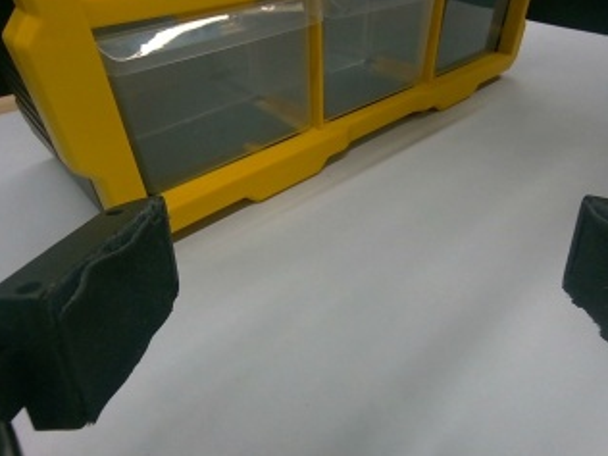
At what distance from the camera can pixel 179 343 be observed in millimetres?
177

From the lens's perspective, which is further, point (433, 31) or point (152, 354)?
point (433, 31)

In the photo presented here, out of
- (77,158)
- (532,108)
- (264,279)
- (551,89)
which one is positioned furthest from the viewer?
(551,89)

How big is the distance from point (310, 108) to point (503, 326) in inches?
6.55

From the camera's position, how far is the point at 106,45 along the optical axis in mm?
166

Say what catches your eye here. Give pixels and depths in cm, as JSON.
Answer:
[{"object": "organizer", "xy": [226, 185], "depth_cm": 22.9}]

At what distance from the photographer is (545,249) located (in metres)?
0.212

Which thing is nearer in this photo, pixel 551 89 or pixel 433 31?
pixel 433 31

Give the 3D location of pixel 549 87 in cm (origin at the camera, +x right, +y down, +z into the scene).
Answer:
(24.4, -14.0, 39.2)

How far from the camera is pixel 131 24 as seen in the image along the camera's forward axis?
171 millimetres

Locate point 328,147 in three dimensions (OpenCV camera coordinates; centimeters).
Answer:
(1.6, -5.2, 26.9)

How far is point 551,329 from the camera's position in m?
0.172

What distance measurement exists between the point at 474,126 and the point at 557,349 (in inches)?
8.37

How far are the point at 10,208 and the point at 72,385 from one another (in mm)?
236

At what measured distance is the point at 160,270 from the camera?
0.087m

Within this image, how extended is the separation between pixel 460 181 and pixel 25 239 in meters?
0.254

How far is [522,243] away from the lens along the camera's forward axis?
21.6 centimetres

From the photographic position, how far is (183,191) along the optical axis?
0.726 feet
